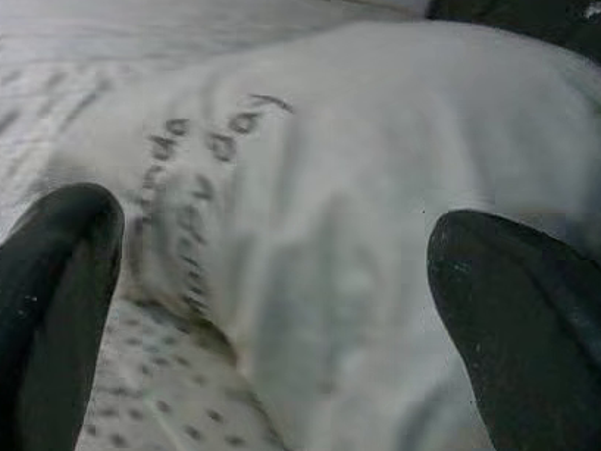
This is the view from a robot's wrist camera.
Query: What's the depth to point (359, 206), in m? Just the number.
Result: 0.297
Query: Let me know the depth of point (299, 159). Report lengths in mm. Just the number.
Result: 317
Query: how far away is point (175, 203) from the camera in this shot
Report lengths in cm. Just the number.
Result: 32.7
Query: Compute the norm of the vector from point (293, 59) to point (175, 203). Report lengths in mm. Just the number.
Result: 134
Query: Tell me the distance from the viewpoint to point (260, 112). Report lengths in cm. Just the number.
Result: 34.1
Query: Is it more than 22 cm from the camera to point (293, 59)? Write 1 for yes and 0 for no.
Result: 1
